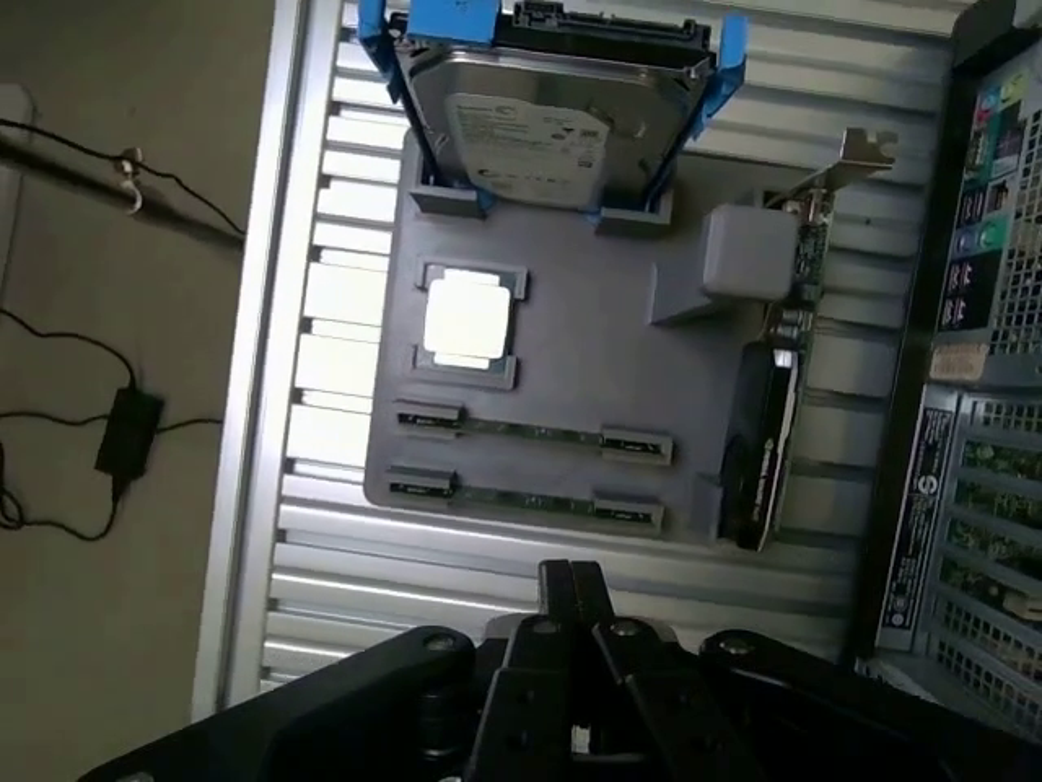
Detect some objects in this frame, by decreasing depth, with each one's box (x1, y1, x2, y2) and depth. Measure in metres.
- black power adapter: [94, 386, 164, 502], 1.205 m
- gray plastic tray: [365, 142, 799, 541], 0.344 m
- hard disk drive: [360, 0, 746, 212], 0.219 m

